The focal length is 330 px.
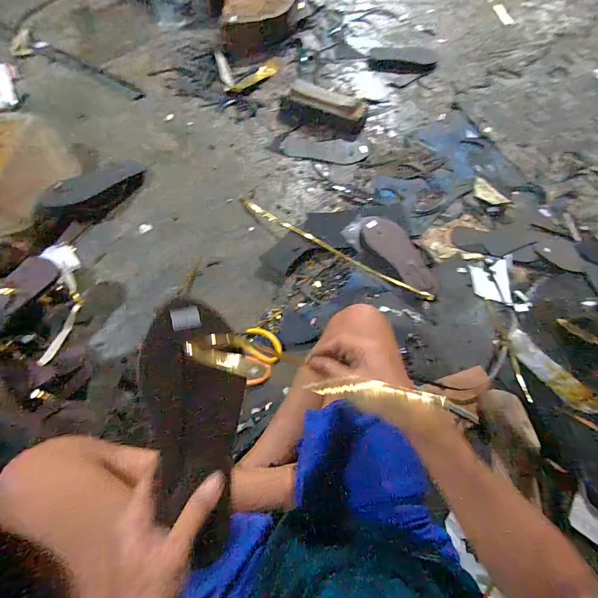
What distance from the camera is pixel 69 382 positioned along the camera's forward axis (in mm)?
589

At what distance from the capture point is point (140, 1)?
108.9 cm

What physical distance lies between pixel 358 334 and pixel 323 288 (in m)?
0.195

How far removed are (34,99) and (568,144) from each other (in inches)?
63.51

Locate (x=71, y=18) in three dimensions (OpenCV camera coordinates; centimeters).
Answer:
(-73.2, -90.0, 104.5)

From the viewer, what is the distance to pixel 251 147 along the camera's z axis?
35.56 inches

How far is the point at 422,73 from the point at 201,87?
69.4cm

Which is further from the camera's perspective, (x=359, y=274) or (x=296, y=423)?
(x=359, y=274)

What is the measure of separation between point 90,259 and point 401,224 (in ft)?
2.334

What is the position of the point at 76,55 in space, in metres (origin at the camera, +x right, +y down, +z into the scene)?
(-0.686, -0.749, 1.001)

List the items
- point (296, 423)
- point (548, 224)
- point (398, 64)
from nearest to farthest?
point (296, 423), point (548, 224), point (398, 64)

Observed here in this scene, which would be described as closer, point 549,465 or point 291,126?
point 549,465

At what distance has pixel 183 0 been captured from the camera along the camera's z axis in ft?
3.548

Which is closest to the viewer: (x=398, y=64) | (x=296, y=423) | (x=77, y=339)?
(x=296, y=423)

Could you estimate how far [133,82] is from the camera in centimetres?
99.9

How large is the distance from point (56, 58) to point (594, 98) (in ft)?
5.626

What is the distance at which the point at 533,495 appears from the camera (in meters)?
0.544

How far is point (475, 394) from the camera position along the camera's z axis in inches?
23.85

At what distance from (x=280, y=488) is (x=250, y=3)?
133.7 cm

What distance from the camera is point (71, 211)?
0.736 meters

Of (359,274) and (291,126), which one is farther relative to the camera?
(291,126)

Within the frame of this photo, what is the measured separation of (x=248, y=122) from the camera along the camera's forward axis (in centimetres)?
94.4

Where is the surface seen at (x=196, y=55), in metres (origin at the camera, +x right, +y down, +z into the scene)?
(-0.325, -0.771, 1.028)
